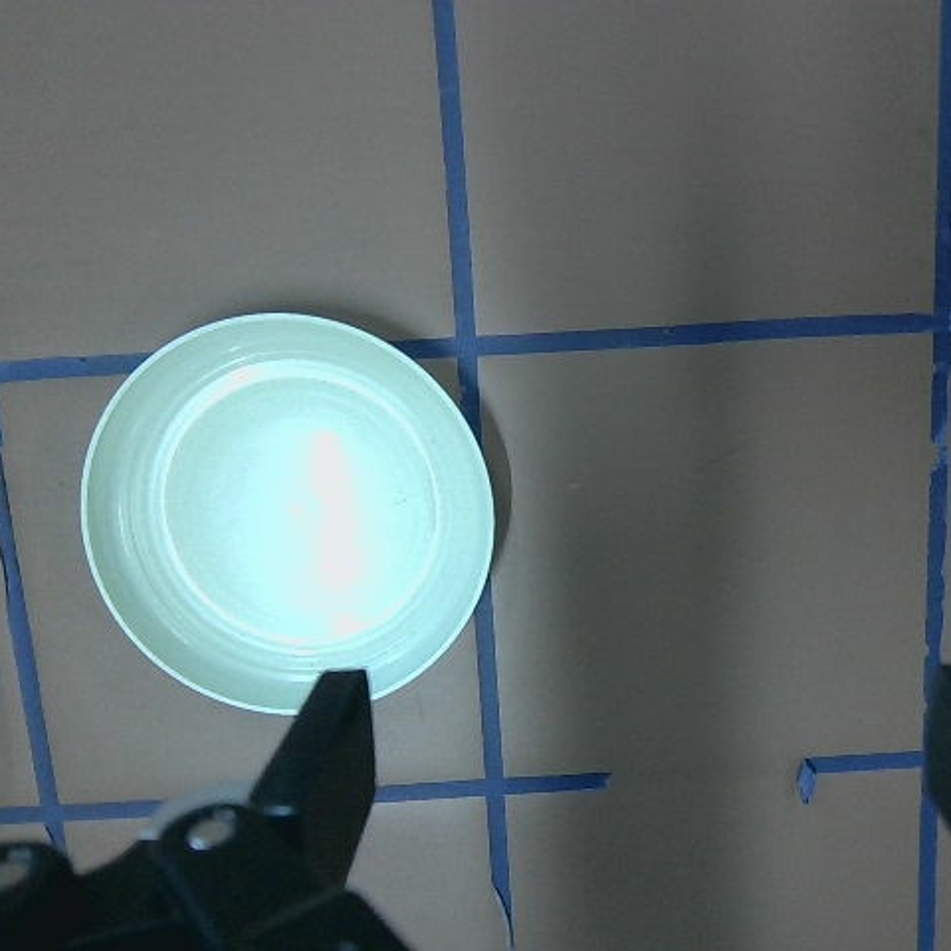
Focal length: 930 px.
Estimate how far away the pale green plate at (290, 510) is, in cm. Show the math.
Actual span ≈ 19.6 cm
Edges: (85, 547), (486, 474)
Apparent span = sqrt((486 - 85)^2 + (547 - 474)^2) = 408 px
Distance from the camera = focal length * actual span / apparent span = 930 * 19.6 / 408 = 44.7 cm
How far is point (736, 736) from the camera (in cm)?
50.3
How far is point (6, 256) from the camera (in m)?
0.441
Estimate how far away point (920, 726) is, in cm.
50.6
